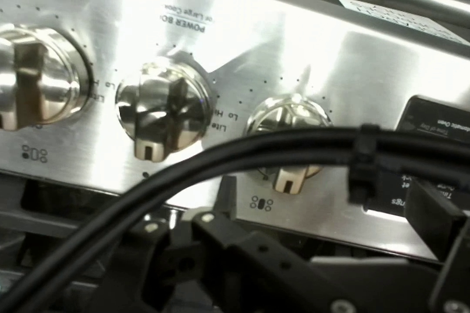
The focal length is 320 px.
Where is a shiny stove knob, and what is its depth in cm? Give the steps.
Pixel: (165, 104)
Opposite edges: (122, 126), (209, 87)
Apparent size = sqrt((209 - 122)^2 + (126 - 87)^2) = 95 px
Real size: about 5.0 cm
Distance from the camera = focal length * real size / apparent size = 320 * 5.0 / 95 = 16.8 cm
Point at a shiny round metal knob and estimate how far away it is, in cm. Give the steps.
Pixel: (37, 73)
Opposite edges: (37, 27), (37, 124)
Apparent size = 124 - 27 = 97 px
Real size: about 4.8 cm
Distance from the camera = focal length * real size / apparent size = 320 * 4.8 / 97 = 15.8 cm
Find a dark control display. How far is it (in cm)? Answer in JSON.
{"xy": [433, 118], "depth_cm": 19.2}
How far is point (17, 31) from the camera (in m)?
0.152
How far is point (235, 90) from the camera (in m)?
0.183
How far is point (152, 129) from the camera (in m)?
0.154
